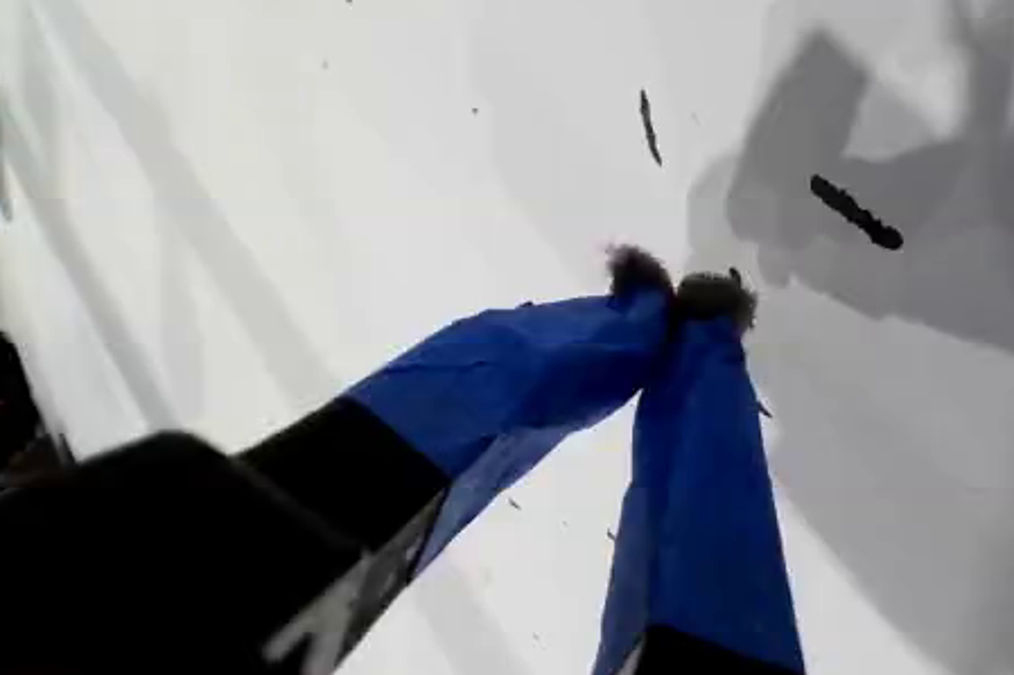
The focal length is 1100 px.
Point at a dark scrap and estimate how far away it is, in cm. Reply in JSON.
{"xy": [857, 213], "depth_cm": 16.9}
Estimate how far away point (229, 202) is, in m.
0.344
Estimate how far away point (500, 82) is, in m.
0.225
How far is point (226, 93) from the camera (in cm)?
32.0
